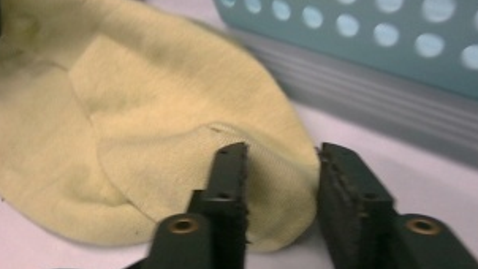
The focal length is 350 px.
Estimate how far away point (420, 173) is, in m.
0.117
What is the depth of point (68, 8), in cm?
15.5
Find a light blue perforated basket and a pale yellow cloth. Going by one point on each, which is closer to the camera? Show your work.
Light blue perforated basket: pixel (470, 26), depth ≈ 10.1 cm
Pale yellow cloth: pixel (86, 114), depth ≈ 15.9 cm
Compare the depths: 10.1 < 15.9
Closer: light blue perforated basket
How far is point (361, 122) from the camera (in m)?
0.133
